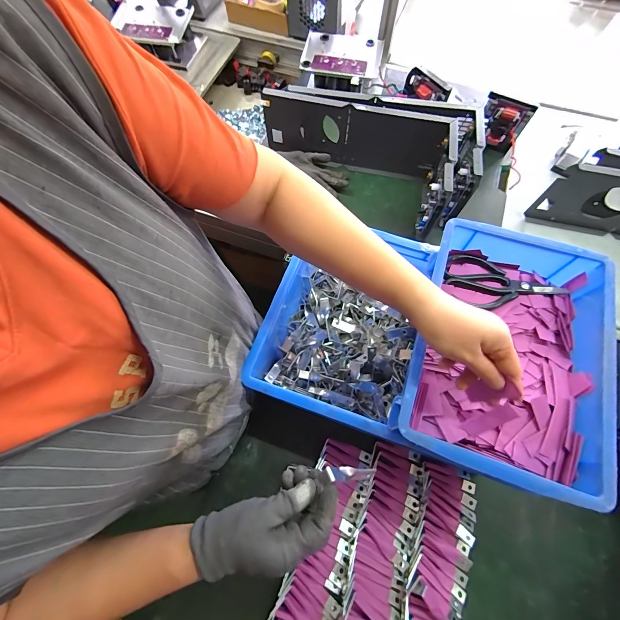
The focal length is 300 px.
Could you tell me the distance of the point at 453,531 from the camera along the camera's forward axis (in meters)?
0.462

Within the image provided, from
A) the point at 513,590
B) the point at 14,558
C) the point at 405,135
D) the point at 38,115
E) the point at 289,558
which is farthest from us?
the point at 405,135

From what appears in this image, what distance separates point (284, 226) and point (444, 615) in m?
0.559

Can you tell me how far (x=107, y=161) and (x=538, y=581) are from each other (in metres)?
0.702

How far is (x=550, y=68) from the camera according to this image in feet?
3.175

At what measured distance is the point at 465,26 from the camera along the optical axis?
1.018m

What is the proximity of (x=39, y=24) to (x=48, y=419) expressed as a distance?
20.7 centimetres

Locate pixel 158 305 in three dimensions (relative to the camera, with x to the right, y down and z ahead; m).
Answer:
(-0.112, -0.003, 0.225)

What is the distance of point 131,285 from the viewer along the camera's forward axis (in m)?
0.206

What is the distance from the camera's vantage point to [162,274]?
0.226 meters

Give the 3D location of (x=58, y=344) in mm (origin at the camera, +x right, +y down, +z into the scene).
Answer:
(-143, 20, 174)

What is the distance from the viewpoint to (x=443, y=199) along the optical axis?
21.59 inches

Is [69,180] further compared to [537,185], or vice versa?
[537,185]

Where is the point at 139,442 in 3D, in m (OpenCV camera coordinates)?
(-0.129, 0.100, 0.233)

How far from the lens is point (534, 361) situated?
1.243 feet

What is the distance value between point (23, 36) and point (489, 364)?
38.3cm

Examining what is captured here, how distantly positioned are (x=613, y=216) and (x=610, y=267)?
0.402 metres

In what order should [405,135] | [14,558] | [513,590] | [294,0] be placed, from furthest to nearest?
1. [294,0]
2. [405,135]
3. [513,590]
4. [14,558]

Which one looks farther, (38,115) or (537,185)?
(537,185)

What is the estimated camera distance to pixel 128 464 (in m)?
0.226

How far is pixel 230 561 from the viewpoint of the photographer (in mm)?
286

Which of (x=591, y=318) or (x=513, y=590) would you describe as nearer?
(x=591, y=318)

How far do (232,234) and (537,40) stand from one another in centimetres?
119.5
